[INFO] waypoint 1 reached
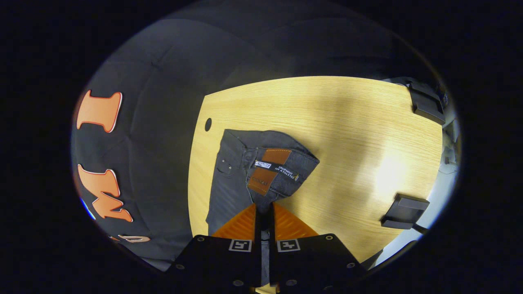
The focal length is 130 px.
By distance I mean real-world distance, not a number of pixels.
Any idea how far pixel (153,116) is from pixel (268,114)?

about 45.8 centimeters

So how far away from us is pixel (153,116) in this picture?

about 36.9 centimeters

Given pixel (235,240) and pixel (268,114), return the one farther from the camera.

pixel (268,114)

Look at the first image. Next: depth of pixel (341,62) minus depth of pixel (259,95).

about 14.8 centimeters

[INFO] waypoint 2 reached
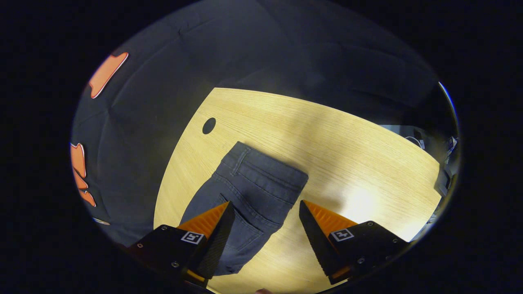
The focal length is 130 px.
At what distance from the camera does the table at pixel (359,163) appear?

about 15.3 centimeters

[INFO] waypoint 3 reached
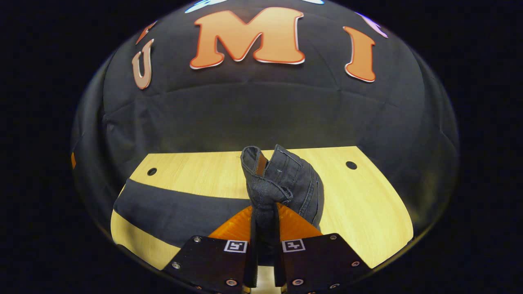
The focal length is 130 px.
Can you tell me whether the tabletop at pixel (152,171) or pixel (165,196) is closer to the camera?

pixel (165,196)

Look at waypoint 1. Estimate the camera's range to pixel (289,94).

about 24.3 centimeters

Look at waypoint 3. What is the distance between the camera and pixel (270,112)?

about 44.8 centimeters

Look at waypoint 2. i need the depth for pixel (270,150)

about 23.2 centimeters

